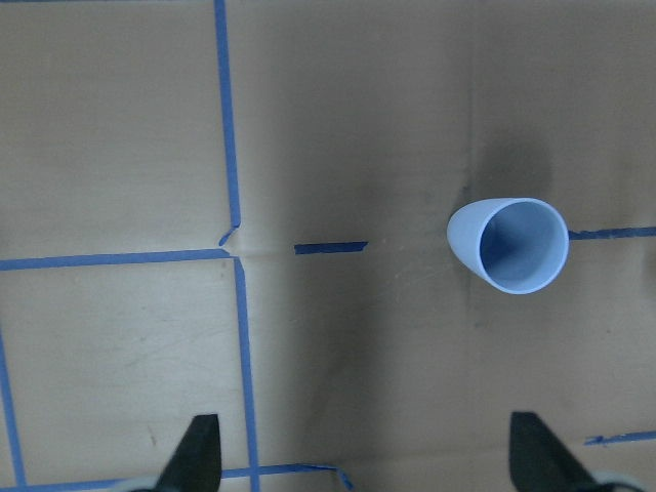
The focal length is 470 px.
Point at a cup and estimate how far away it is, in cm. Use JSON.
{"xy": [510, 241], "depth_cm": 46.4}
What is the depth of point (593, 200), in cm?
49.1
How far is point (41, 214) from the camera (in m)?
0.443
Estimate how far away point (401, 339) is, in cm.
49.7
